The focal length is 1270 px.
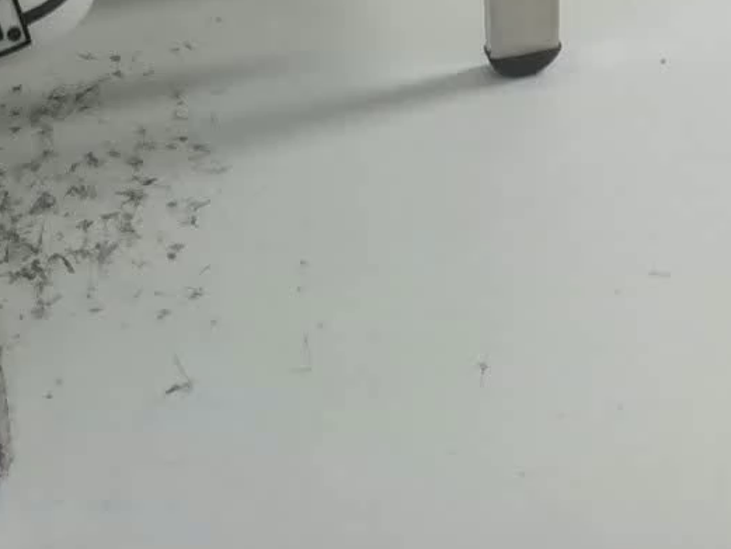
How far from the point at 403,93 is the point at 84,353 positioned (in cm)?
13.1

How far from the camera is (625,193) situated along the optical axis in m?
0.345

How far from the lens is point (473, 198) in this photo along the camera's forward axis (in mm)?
351

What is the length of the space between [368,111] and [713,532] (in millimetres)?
173

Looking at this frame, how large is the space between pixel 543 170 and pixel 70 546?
16.4cm

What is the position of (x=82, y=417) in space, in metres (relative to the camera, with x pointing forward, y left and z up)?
(0.306, 0.069, -0.035)

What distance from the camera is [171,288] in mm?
337

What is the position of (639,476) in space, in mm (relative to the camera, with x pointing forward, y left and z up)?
(276, -58, -43)

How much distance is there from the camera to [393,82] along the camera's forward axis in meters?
0.395

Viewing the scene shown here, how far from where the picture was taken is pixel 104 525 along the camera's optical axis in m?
0.280

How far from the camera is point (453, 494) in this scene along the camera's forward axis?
0.278 m

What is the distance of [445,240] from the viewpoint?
33.9 cm

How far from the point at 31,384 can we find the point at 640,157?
0.173 meters

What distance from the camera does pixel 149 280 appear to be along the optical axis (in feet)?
1.119

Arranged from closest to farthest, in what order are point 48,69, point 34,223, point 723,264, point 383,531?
point 383,531, point 723,264, point 34,223, point 48,69

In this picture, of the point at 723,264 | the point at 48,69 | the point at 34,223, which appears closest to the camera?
the point at 723,264

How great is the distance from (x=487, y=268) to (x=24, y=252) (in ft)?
0.427

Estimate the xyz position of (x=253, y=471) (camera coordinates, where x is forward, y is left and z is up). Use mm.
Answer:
(288, 26, -45)

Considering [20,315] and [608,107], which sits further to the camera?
[608,107]

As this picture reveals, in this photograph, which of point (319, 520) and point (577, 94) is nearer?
point (319, 520)

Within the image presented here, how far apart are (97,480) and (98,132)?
0.142 m

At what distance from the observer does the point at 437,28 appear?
0.414m

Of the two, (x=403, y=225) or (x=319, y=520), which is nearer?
(x=319, y=520)
